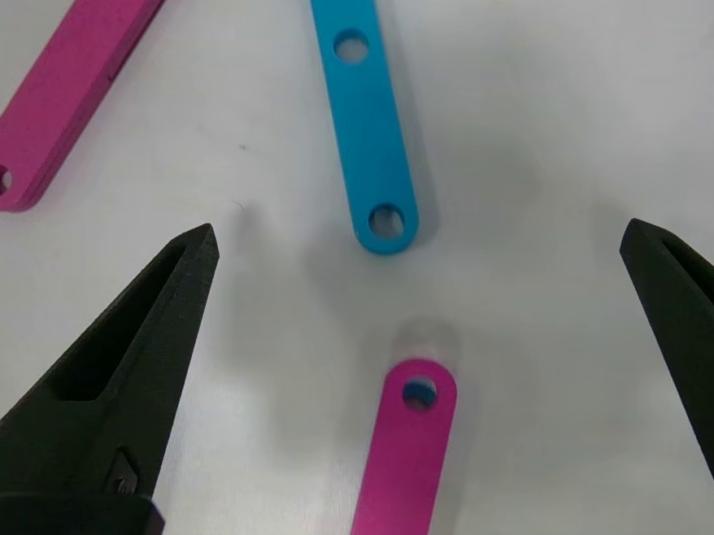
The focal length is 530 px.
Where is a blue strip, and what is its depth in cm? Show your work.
Pixel: (372, 155)
Edge pixels: (332, 111), (395, 99)
Span in pixels = √((395 − 332)² + (111 − 99)²) = 64 px
Real span ≈ 1.8 cm
Depth = focal length × real span / span in pixels = 530 × 1.8 / 64 = 14.9 cm
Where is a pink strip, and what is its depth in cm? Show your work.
Pixel: (412, 432)
Edge pixels: (371, 446), (443, 462)
Span in pixels = √((443 − 371)² + (462 − 446)²) = 74 px
Real span ≈ 1.9 cm
Depth = focal length × real span / span in pixels = 530 × 1.9 / 74 = 13.6 cm
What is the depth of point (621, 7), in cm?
15.3
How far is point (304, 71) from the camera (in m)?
0.154
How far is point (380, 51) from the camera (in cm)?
14.6
